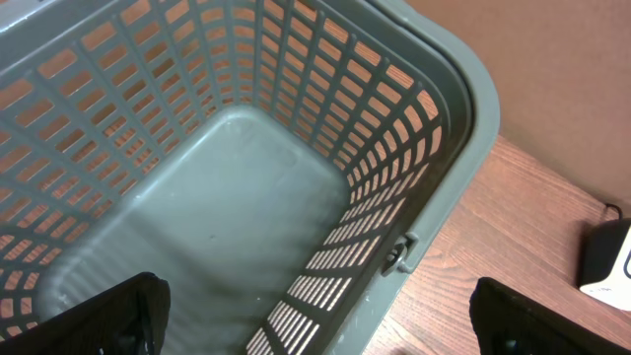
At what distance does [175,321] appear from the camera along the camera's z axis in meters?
0.382

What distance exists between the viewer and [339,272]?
253mm

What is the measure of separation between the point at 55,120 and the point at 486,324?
351 millimetres

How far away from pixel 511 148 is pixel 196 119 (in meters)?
0.530

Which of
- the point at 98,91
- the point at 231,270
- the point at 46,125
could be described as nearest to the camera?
the point at 46,125

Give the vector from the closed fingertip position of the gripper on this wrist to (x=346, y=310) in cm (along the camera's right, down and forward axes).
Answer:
(1.8, 3.9, 8.2)

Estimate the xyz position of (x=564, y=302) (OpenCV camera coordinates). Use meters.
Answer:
(0.380, 0.190, 0.486)

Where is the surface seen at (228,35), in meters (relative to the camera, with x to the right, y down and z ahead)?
(-0.100, -0.161, 0.361)

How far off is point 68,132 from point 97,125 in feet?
0.084

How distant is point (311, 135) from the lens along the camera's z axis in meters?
0.444

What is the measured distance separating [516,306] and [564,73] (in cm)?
52.1

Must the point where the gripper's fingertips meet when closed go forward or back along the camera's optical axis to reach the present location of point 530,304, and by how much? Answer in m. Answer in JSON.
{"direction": "back", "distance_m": 0.021}

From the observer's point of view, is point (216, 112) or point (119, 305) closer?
point (119, 305)

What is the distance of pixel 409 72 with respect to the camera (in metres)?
0.250

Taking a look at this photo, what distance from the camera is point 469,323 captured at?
45.3cm

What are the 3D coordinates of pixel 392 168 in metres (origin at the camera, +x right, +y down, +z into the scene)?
(0.082, -0.011, 0.343)

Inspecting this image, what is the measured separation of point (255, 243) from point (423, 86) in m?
0.288

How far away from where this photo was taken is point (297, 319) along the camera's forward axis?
271mm

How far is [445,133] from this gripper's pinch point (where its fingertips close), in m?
0.191

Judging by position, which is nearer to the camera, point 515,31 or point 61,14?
point 61,14

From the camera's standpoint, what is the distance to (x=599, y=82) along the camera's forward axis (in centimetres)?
43.4

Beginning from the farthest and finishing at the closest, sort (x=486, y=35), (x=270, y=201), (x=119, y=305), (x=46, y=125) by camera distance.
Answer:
1. (x=486, y=35)
2. (x=270, y=201)
3. (x=46, y=125)
4. (x=119, y=305)

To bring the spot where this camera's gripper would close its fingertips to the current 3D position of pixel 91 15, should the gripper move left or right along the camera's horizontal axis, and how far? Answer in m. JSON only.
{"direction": "left", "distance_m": 0.164}

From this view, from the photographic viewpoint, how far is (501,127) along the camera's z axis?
57.7 centimetres

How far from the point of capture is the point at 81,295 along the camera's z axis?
372mm

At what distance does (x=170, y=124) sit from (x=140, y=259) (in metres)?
0.172

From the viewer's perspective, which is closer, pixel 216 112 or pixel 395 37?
pixel 395 37
